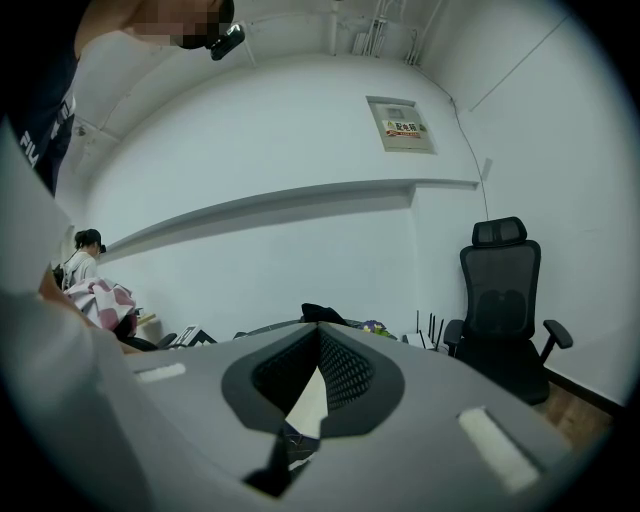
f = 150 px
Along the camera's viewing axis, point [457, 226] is 85.6 cm out.
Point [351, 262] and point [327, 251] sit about 17.0 cm from each other.
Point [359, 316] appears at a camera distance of 95.4 cm.
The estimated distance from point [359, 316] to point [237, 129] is 153.4 cm.
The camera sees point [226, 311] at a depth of 93.8 cm.
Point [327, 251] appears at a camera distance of 95.1 cm.
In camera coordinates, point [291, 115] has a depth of 79.4 cm.
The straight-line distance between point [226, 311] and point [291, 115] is 142.6 cm.
